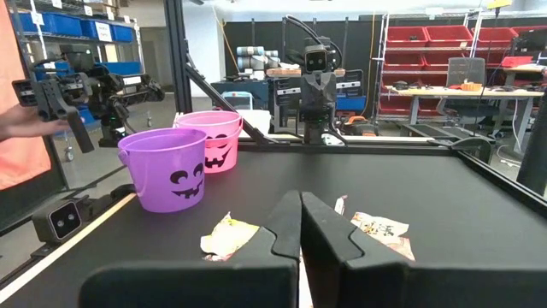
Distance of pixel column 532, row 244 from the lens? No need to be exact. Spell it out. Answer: Thirty-seven centimetres
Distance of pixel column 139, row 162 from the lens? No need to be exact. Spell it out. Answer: Forty-two centimetres
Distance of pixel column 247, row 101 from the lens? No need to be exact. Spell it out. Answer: Two hundred sixty-six centimetres
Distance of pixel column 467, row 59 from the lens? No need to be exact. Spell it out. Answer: Three hundred nineteen centimetres
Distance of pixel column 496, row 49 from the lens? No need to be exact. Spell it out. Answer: Three hundred fifty-five centimetres
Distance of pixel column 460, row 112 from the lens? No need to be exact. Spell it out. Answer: Three hundred twenty-seven centimetres
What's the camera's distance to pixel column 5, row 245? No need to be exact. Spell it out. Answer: One hundred sixty-seven centimetres
